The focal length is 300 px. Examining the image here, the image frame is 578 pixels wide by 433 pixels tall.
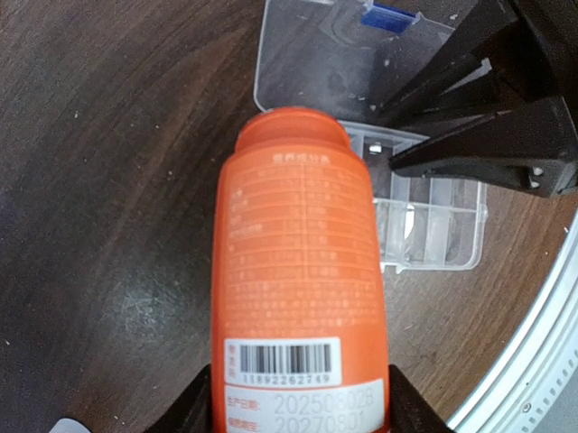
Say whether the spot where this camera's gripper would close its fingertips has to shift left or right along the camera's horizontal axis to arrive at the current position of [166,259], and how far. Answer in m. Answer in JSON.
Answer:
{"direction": "left", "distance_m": 0.067}

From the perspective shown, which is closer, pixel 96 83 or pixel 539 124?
pixel 539 124

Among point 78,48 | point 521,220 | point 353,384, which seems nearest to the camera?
point 353,384

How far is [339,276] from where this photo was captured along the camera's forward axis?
7.1cm

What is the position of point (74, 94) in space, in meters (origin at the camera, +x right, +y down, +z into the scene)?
(-0.128, -0.076, 0.132)

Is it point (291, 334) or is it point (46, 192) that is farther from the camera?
point (46, 192)

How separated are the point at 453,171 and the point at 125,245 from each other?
16.4 cm

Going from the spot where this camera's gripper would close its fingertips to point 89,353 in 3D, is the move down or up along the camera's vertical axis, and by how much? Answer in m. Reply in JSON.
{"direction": "down", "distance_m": 0.023}

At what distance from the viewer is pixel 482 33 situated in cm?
8.2

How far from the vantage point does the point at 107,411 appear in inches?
5.68

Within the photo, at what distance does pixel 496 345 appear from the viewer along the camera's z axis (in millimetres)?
175

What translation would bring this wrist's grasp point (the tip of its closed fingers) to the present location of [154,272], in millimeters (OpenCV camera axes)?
(-74, -29, 51)

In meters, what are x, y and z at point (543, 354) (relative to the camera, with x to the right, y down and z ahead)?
(0.208, 0.108, 0.183)

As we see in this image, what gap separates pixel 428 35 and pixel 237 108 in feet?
0.425

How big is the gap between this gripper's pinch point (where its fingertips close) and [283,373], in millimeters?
38

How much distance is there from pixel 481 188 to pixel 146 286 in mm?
199

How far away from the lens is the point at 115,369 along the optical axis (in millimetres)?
144

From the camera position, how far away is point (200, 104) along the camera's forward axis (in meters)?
0.142

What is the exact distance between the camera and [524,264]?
173mm

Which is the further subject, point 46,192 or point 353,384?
point 46,192

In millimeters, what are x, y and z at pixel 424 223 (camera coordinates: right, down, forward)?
(70, -1, 158)

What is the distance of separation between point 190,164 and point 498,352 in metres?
0.237

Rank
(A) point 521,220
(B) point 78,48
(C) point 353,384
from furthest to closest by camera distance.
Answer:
(A) point 521,220 → (B) point 78,48 → (C) point 353,384

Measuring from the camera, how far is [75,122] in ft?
0.437

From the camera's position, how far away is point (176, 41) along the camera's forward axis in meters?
0.138

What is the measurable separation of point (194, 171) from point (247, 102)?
0.044 metres

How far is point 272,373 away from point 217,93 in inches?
5.27
